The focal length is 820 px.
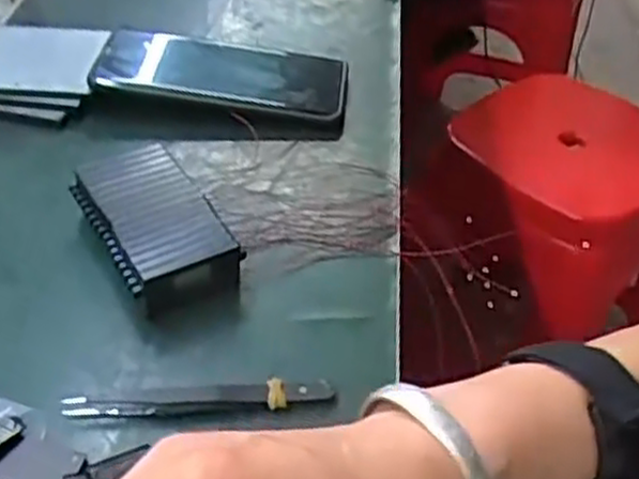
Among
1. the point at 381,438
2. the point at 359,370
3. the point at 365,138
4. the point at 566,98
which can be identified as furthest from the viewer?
the point at 566,98

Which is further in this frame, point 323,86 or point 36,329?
point 323,86

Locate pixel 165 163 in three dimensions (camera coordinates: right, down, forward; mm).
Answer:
(-85, -42, 450)

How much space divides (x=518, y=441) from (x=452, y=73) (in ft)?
5.398

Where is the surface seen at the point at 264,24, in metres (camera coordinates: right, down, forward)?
(-0.042, -0.166, 0.632)

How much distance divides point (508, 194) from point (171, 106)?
54.6 centimetres

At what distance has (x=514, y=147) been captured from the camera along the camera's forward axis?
1.046 metres

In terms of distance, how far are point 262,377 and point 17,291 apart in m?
0.136

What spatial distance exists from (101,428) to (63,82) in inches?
10.25

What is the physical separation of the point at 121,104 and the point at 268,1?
0.627ft

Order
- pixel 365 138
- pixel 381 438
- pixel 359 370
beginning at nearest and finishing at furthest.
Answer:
1. pixel 381 438
2. pixel 359 370
3. pixel 365 138

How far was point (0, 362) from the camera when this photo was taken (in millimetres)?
375

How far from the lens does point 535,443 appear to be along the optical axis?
0.896 ft

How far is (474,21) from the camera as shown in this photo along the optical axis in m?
1.537

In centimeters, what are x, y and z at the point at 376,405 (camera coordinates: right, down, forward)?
(1.9, 5.7, 28.2)

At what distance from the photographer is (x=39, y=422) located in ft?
1.127

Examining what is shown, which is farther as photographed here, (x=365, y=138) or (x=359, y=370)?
(x=365, y=138)

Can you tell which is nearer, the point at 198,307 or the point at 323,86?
the point at 198,307

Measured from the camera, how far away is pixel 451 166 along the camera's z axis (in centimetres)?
99.8

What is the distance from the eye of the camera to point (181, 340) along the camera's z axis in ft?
1.284

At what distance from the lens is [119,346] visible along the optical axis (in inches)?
15.30

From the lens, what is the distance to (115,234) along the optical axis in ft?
1.337

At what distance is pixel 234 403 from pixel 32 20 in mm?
365
